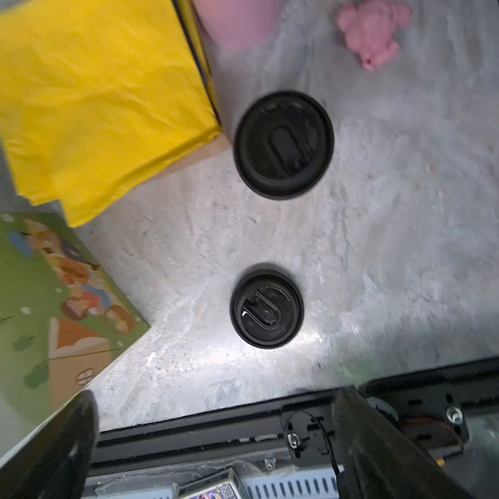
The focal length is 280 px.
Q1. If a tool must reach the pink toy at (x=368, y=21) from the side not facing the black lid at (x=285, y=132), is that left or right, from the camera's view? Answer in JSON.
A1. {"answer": "right"}

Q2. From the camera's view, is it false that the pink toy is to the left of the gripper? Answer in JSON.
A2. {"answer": "yes"}

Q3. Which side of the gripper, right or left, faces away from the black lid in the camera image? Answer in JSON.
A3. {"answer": "left"}

